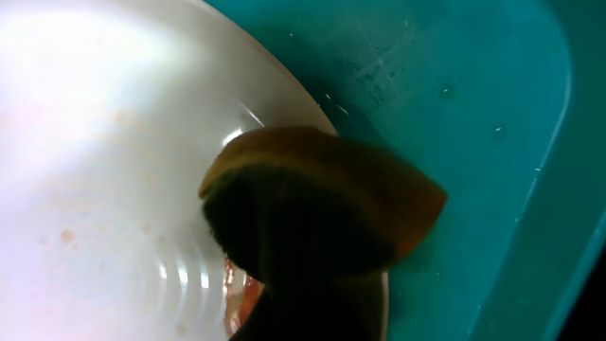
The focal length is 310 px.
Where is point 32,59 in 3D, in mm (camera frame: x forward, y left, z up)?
(91, 80, 33)

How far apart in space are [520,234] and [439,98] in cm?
5.3

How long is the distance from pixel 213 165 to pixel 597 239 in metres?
0.112

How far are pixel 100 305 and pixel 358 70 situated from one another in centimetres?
11.9

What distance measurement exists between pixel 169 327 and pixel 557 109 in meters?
0.147

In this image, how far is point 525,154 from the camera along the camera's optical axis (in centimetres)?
9.6

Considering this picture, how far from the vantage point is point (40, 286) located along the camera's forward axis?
107 mm

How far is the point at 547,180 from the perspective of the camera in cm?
9.5

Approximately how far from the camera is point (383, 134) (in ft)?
0.316

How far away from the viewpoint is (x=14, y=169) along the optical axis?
9.8 centimetres

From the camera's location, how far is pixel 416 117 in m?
0.095

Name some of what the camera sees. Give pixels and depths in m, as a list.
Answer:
- sponge (322, 205): 0.086 m
- plate (113, 142): 0.096 m

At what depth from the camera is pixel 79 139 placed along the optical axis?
9.7 cm

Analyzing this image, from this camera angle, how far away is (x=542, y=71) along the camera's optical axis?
91 mm

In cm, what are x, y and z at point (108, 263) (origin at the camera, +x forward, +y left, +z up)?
(10.5, 6.6, -3.3)
